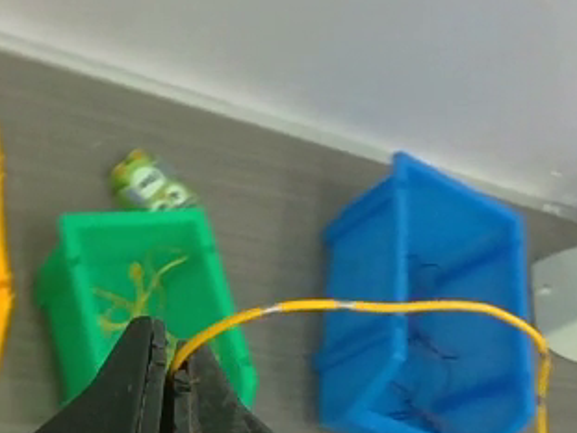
What's the distance between the surface at (230,65) and the surface at (312,118) (cm)? Answer: 12.5 cm.
Does the surface at (312,118) fall at a range of less than 120 cm from the camera? Yes or no? Answer: Yes.
which of the surface at (542,316) and the surface at (138,253) does the camera see from farther away Answer: The surface at (542,316).
